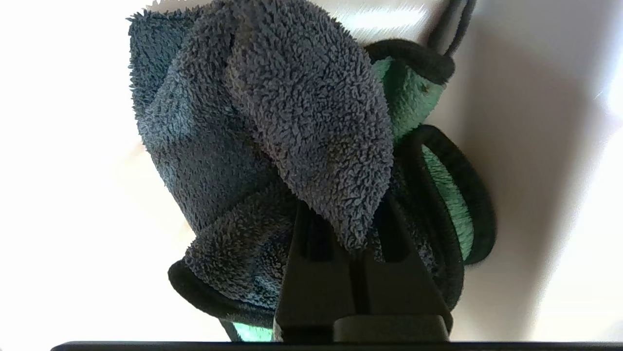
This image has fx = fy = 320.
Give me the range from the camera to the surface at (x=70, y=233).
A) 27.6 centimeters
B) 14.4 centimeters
B
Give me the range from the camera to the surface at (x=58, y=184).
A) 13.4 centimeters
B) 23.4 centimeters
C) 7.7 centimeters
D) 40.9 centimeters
A
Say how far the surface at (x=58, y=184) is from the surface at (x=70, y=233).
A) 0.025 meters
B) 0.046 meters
A
